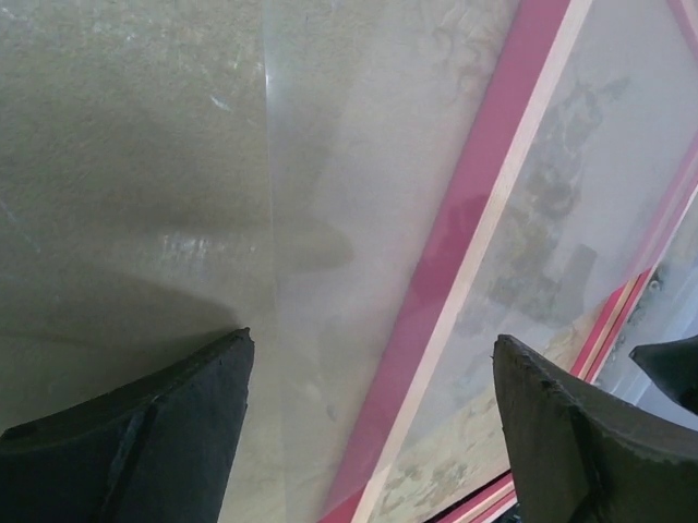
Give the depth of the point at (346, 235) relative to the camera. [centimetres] Close to 16.4 centimetres.
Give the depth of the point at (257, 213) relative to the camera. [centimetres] Close to 13.7 centimetres.
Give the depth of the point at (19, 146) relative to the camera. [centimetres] Close to 9.7 centimetres.
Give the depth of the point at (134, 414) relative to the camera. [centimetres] Close to 8.6 centimetres.
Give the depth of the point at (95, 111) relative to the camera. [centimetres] Close to 10.2 centimetres.
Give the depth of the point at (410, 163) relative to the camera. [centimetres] Close to 16.7 centimetres.
